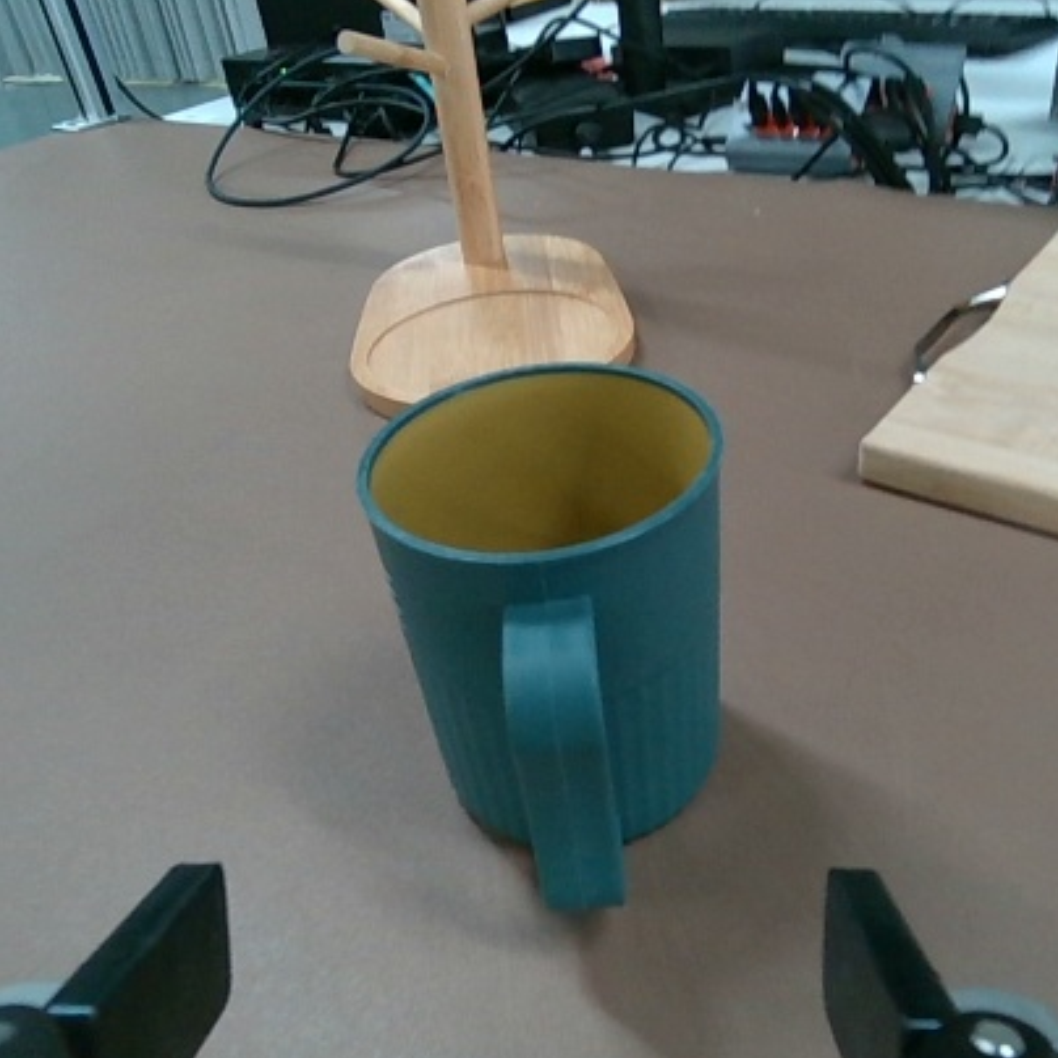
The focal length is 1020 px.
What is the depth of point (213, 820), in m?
0.28
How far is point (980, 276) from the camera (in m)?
0.51
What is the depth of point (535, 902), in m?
0.24
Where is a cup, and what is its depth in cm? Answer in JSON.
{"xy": [543, 498], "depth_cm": 27.6}
